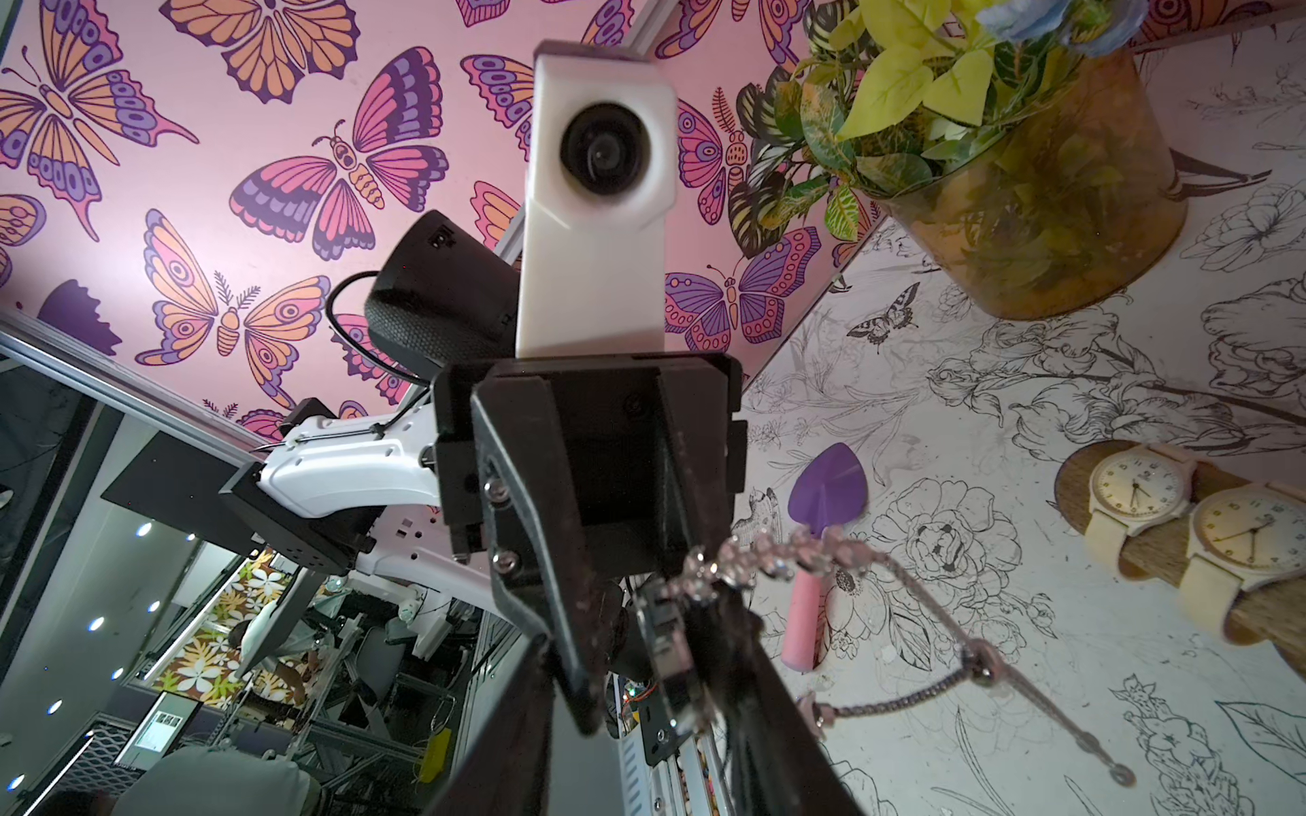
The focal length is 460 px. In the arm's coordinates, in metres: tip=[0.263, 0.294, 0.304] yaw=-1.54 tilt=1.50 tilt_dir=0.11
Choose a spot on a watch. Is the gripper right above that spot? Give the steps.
Watch: at (1140, 483)
Where the gripper would land: (644, 661)
Gap right in the picture ≈ 0.109 m
Gap up in the picture ≈ 0.106 m
Picture right, in the arm's axes = (cos(yaw), sin(yaw)) = (cos(-1.54), sin(-1.54)) = (0.031, -1.000)
Picture up, in the arm's axes = (-sin(yaw), cos(yaw)) = (1.000, 0.031)
Move = gap right × picture right + gap up × picture up = 0.109 × (0.031, -1.000) + 0.106 × (1.000, 0.031) = (0.109, -0.106) m
New position = tip + move = (0.263, 0.294) + (0.109, -0.106) = (0.372, 0.188) m
Distance to move = √(0.109² + (-0.106)²) = 0.152 m
Lined up (within 0.02 m)? 0.152 ≥ 0.02, so no
